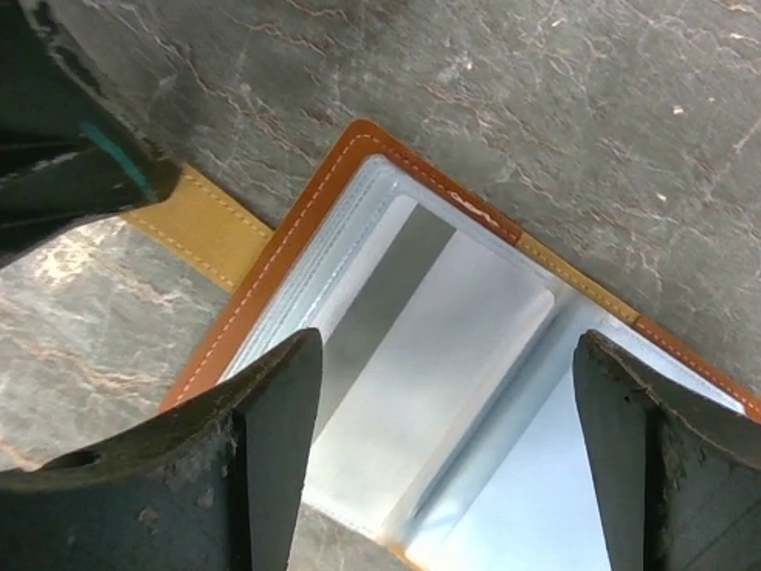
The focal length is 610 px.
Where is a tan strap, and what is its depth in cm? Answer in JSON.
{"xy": [200, 224], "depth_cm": 16.7}
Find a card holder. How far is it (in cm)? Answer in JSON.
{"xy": [448, 456], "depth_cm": 18.9}
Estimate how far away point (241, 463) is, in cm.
9.2
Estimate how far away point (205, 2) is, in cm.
15.7
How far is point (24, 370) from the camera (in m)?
0.168
